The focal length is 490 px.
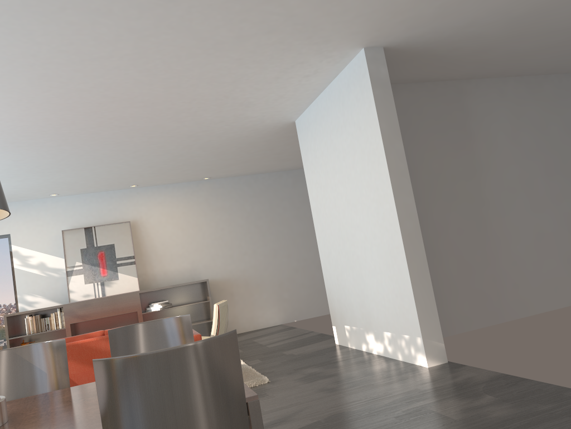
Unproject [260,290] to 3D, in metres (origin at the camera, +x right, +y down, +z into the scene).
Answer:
(-0.52, 1.63, 10.07)

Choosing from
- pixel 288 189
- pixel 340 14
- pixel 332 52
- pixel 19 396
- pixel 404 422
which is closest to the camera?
pixel 19 396

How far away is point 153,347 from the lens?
2.99 m

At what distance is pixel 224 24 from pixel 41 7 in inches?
52.5

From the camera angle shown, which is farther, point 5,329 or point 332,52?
point 5,329

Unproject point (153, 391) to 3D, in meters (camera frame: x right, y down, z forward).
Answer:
(-0.41, 0.56, 1.51)

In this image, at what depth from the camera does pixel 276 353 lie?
6.79 metres

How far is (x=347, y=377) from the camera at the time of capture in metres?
4.74

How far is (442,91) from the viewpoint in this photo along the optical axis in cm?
640

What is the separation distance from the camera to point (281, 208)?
10.5 meters

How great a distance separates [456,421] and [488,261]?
346cm

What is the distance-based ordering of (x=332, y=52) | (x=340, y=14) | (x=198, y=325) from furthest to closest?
(x=198, y=325), (x=332, y=52), (x=340, y=14)

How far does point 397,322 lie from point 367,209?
1212mm

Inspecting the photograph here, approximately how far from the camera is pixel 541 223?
21.4 ft

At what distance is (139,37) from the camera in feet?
13.0

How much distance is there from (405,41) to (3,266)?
7.86 metres

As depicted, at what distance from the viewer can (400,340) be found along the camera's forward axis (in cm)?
502

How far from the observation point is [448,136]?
6317mm

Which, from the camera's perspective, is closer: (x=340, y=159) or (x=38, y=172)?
(x=340, y=159)

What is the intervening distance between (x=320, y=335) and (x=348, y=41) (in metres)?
4.60

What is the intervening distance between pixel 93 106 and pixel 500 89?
518cm

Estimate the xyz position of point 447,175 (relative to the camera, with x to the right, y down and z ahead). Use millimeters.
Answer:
(2038, -440, 6222)

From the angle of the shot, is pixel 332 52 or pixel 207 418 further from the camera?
pixel 332 52
